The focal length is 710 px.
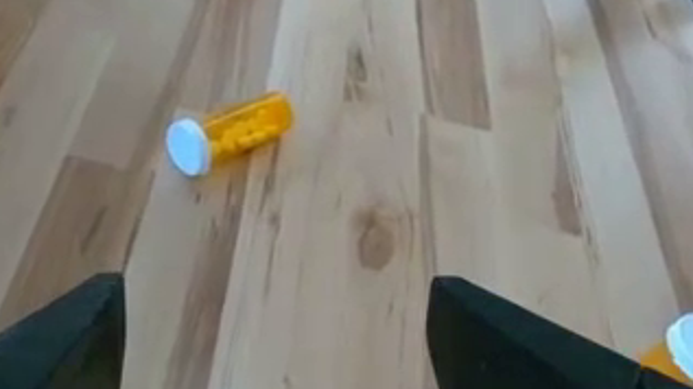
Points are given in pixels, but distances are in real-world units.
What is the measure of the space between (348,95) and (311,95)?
23 mm

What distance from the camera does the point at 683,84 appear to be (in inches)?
20.45

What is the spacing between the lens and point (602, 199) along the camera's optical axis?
1.368 feet

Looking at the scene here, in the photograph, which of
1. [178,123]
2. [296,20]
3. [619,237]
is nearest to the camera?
[178,123]

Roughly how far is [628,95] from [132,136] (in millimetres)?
325

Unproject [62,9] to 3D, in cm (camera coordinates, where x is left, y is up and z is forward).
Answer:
(16.3, 10.7, 38.6)

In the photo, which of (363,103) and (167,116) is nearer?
(167,116)

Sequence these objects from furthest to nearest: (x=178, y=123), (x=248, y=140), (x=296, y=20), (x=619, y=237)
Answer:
(x=296, y=20) → (x=619, y=237) → (x=248, y=140) → (x=178, y=123)

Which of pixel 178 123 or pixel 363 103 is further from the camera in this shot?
pixel 363 103

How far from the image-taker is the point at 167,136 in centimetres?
33.5

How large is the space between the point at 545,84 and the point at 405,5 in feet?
0.339

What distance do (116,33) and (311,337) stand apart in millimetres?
209

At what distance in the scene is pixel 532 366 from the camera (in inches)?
3.25

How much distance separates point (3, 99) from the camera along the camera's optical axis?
1.090 ft

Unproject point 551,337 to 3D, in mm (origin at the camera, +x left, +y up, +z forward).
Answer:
(-24, -17, 89)

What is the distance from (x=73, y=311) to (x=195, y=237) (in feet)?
0.772

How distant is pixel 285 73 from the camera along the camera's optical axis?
16.04 inches

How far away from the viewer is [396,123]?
0.409m

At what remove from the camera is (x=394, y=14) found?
18.83 inches

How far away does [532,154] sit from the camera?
426 millimetres

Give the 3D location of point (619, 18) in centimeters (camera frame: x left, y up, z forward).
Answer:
(-19.6, 12.9, 55.6)

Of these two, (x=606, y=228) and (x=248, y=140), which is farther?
(x=606, y=228)

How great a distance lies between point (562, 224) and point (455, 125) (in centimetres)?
7.9
